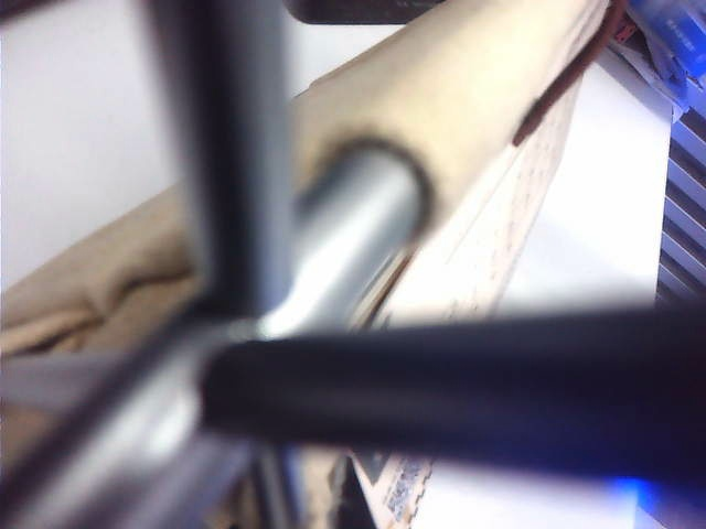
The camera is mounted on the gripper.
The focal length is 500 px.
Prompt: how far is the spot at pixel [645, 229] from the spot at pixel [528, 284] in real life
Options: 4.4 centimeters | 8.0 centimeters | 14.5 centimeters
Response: 14.5 centimeters

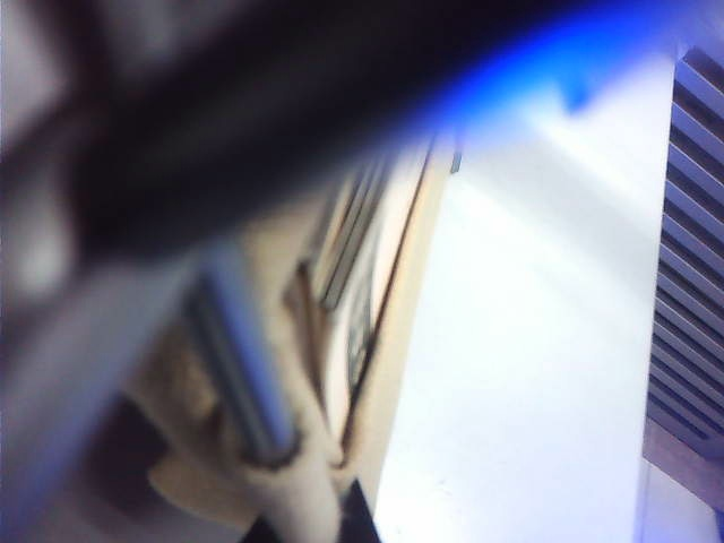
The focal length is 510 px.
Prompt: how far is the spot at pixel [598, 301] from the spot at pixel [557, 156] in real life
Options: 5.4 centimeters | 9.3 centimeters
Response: 9.3 centimeters

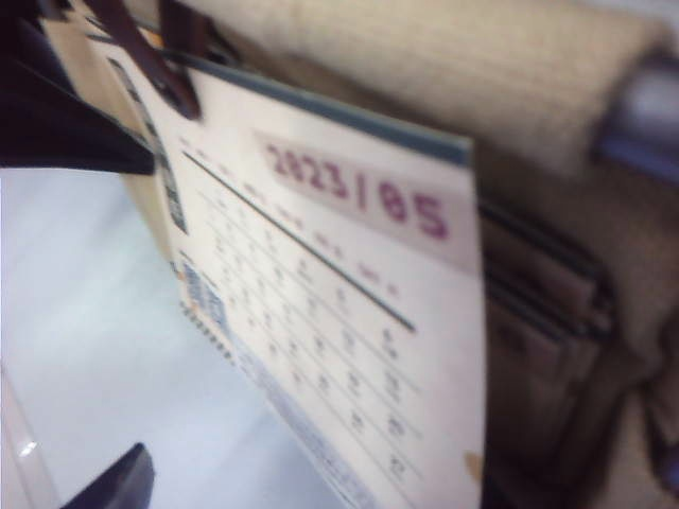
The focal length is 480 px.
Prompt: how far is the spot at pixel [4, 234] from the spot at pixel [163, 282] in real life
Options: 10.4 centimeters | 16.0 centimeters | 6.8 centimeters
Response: 16.0 centimeters

